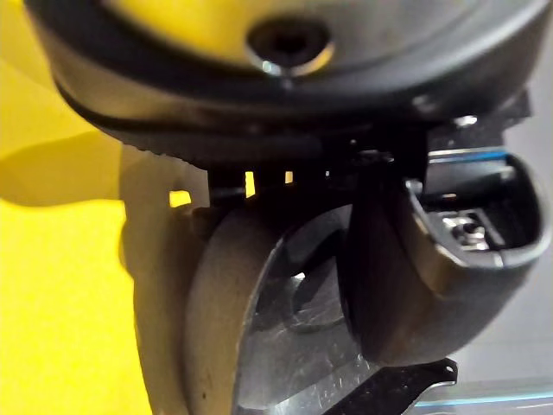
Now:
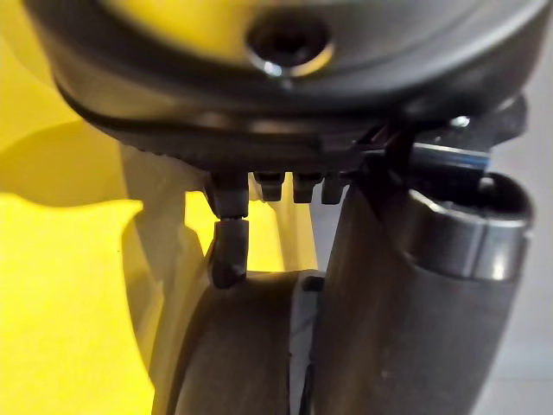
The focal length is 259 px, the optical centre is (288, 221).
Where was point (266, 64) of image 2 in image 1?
moved
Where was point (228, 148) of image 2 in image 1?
on the gripper
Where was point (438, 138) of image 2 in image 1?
moved
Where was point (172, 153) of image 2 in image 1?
on the gripper
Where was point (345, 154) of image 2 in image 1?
on the gripper
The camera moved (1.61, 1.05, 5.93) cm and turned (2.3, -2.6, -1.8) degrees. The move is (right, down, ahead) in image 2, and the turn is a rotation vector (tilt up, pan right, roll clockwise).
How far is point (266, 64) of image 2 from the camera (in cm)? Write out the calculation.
Match in image 1: it moved, so can't triangulate
Depth ~ 4.3 cm
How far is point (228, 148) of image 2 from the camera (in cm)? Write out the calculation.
Match in image 1: it moves with the camera, so can't triangulate
Depth ~ 6.1 cm
